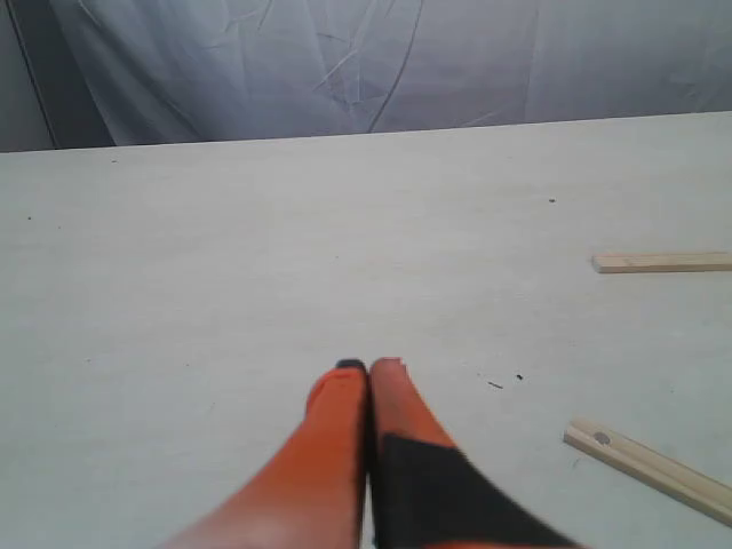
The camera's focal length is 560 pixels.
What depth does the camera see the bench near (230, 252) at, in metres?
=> I'd estimate 0.480 m.
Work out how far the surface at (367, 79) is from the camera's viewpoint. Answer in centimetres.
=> It's about 79.7 cm away.
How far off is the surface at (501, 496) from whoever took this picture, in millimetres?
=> 71 mm, roughly.
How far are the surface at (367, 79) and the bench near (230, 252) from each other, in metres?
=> 0.416 m or so.
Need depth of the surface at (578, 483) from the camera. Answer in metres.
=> Its depth is about 0.300 m.
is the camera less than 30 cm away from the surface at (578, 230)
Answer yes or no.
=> no
